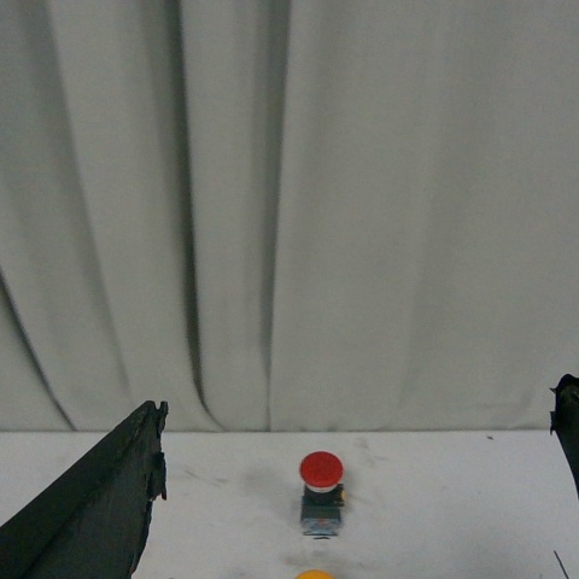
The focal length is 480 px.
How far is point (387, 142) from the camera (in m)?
0.360
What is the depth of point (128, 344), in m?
0.453
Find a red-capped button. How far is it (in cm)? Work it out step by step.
Pixel: (321, 469)
Endpoints: (300, 470), (343, 470)
Size in pixels = 343 - 300 = 43 px
Real size ≈ 3.6 cm
Distance from the camera = focal length · real size / size in pixels = 480 · 3.6 / 43 = 40.2 cm
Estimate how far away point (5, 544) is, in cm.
6.3
